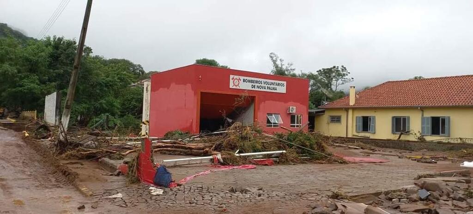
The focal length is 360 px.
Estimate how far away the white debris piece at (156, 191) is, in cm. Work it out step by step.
Edge pixels: (148, 188), (164, 191)
Actual span ≈ 32.4 cm
Apparent span = √((164 − 148)² + (191 − 188)²) = 16 px
Depth = focal length × actual span ÷ apparent span = 360 × 32.4 ÷ 16 = 729.0 cm
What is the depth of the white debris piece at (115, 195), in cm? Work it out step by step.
Edge pixels: (107, 196), (123, 196)
Actual span ≈ 31.1 cm
Apparent span = 123 − 107 = 16 px
Depth = focal length × actual span ÷ apparent span = 360 × 31.1 ÷ 16 = 699.8 cm
